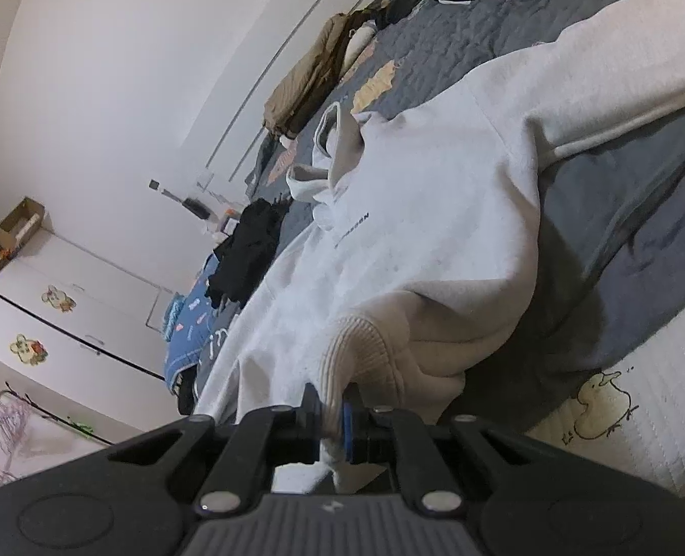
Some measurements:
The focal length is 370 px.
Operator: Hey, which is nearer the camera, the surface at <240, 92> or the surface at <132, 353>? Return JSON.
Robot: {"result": "surface at <240, 92>"}
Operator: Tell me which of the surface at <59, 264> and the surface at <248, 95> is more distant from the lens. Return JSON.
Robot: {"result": "surface at <59, 264>"}
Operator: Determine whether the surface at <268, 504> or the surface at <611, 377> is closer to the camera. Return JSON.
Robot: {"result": "surface at <268, 504>"}
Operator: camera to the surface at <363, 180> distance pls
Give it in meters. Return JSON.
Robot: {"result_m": 0.56}
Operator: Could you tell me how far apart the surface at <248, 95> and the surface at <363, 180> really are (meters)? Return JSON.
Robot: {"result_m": 1.55}
